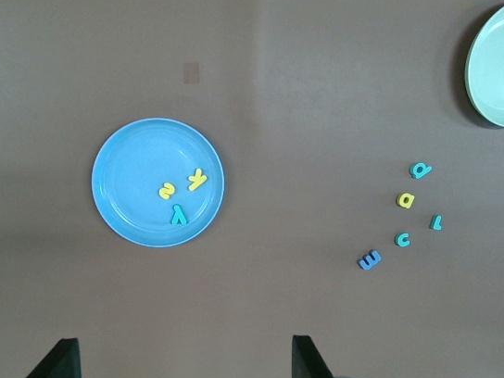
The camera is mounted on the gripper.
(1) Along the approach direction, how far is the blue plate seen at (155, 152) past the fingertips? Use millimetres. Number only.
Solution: 397
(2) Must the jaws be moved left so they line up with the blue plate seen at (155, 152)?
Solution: yes
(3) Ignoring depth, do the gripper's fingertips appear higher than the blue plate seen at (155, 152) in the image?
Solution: no
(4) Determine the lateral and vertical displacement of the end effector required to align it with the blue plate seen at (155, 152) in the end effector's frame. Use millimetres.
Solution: left by 75, up by 113
